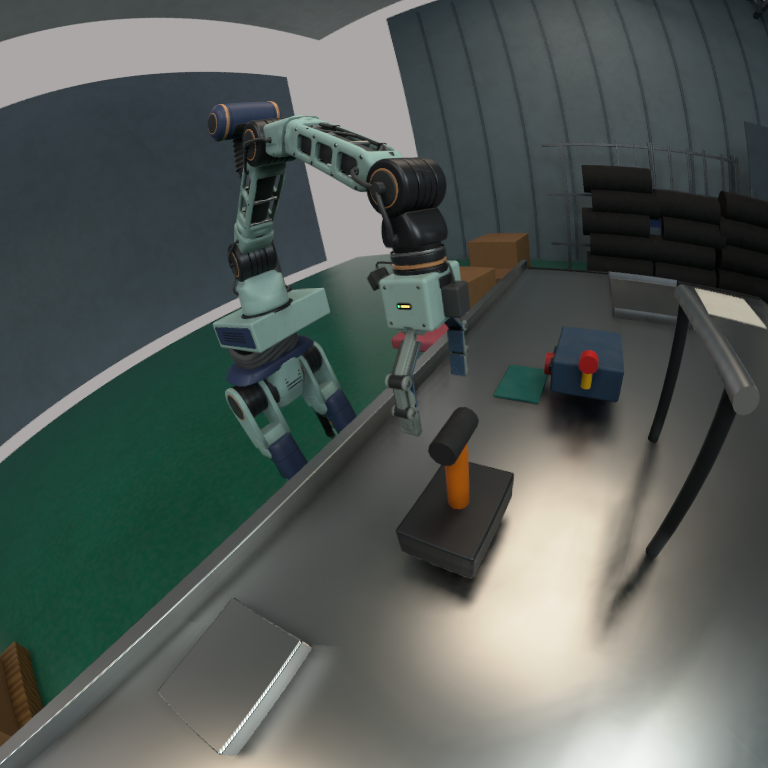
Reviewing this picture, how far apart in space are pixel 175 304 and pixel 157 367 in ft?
8.93

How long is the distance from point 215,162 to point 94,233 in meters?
3.32

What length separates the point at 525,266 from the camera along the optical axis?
1570 millimetres

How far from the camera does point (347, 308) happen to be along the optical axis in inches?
178.02

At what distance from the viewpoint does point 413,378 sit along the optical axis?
74.5 cm

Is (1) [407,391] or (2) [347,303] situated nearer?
(1) [407,391]

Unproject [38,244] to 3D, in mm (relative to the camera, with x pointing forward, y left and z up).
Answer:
(3376, 6294, 2541)

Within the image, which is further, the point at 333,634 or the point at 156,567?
the point at 156,567

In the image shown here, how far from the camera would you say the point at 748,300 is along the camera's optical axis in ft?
2.81

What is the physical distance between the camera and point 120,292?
5085 millimetres

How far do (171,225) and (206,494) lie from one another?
663.5 cm

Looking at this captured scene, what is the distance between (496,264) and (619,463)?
402.4cm

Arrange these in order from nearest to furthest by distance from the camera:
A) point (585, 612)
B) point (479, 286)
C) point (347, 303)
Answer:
point (585, 612) < point (479, 286) < point (347, 303)

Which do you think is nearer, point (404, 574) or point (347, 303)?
point (404, 574)

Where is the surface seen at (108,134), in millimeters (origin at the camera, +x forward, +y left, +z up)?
(3766, 5575, 5049)

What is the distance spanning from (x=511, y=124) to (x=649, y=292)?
17.429ft

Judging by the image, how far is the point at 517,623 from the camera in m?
0.29

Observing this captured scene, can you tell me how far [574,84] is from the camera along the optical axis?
324.7 centimetres

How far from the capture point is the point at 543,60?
3.24 metres

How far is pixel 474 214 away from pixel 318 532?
21.156 feet

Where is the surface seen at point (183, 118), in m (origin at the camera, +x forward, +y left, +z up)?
(4.973, 4.571, 6.053)

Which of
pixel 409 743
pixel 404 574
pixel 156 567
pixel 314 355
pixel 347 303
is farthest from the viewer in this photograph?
pixel 347 303

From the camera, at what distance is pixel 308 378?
1.05 meters
